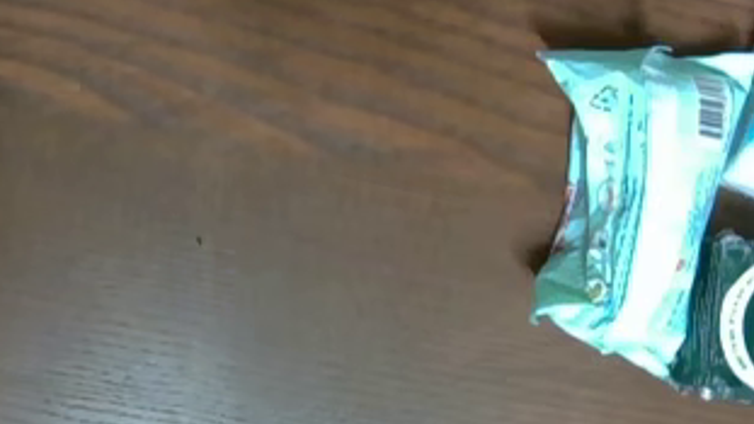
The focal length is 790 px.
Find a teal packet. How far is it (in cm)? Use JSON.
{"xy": [655, 102], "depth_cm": 27.6}
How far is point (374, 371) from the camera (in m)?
0.324
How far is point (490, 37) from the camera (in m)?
0.306
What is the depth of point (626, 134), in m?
0.278
